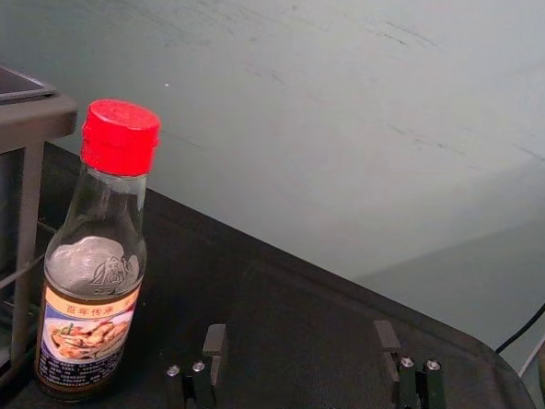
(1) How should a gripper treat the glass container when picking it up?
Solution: Grip it gently but firmly, keeping it vertical
(2) how far is the bottle at x=95, y=274 from the spot at pixel x=0, y=12 in real life
(Unit: centimetres)
Solution: I get 80.7 centimetres.
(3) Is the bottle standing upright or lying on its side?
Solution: Standing upright
(4) Is the bottle at x=95, y=274 nearer to the point the photo was taken from than the spot at pixel x=139, y=62? Write 1 for yes and 0 for no.
Solution: 1
(5) what is distance of the spot at pixel x=0, y=12 to the camera
(Unit: centimetres)
Solution: 70.6 centimetres.
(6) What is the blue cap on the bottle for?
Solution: The cap is red, not blue; it closes the bottle
